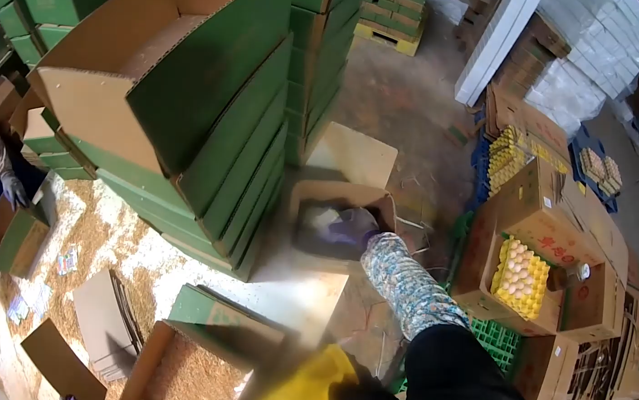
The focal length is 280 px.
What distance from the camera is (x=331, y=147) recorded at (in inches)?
32.99

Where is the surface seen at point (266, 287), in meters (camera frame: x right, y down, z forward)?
(-0.134, 0.223, 0.678)

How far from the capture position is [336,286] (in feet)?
2.240

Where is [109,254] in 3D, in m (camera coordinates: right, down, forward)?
(-0.643, 0.159, 0.666)

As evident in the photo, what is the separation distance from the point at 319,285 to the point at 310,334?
12.8cm

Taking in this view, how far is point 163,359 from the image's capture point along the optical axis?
0.460 m

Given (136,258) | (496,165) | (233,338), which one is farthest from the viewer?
(496,165)

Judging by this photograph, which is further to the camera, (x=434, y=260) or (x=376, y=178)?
(x=434, y=260)

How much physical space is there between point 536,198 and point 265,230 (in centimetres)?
103.7

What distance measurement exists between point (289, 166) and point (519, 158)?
4.539 feet

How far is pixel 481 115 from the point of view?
2000mm

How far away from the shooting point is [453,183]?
1771 millimetres

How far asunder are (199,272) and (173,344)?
23.4 centimetres

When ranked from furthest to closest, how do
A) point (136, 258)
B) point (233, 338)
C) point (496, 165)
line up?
point (496, 165)
point (136, 258)
point (233, 338)

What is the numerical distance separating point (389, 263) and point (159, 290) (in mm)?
602

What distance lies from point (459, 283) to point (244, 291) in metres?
1.036

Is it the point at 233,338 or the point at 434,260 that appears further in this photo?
the point at 434,260

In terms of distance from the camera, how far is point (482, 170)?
163.5cm

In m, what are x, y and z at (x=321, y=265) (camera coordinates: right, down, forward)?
(0.006, 0.164, 0.690)

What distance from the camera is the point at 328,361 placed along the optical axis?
502 millimetres

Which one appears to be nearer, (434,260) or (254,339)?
(254,339)

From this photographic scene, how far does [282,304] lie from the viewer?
65.9 cm

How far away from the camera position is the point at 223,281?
679 mm
